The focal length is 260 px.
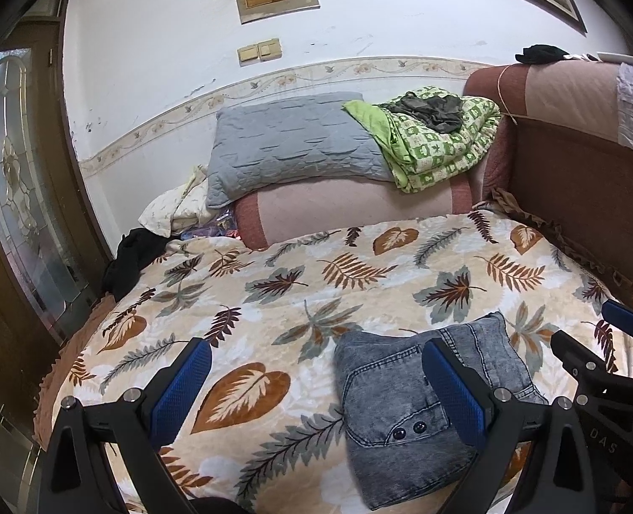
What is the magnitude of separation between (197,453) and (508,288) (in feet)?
2.032

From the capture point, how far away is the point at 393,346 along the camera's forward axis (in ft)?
1.018

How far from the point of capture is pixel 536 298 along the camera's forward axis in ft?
1.207

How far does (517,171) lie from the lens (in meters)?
0.672

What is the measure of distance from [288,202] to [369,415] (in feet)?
2.180

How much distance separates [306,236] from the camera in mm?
812

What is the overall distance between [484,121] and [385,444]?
89.9cm

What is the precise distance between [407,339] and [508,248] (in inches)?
17.64

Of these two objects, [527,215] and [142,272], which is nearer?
[527,215]

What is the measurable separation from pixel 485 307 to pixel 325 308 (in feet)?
1.020

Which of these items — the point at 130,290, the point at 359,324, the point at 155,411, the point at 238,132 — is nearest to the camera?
the point at 155,411

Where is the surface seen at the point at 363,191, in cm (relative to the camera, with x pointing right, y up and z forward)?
(14.5, 20.2, 76.8)

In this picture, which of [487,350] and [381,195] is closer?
[487,350]

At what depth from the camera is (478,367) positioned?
0.838ft

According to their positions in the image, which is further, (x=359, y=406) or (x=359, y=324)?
(x=359, y=324)

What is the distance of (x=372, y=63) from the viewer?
810mm

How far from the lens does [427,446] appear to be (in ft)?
0.654

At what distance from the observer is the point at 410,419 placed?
0.764 ft

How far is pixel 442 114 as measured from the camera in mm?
646

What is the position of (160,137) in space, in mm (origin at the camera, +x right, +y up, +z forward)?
(-699, 548, 921)

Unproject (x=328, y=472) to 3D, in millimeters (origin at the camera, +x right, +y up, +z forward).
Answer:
(14, -250, 223)

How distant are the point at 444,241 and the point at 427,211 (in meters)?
0.180

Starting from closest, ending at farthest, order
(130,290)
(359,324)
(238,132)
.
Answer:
1. (359,324)
2. (130,290)
3. (238,132)
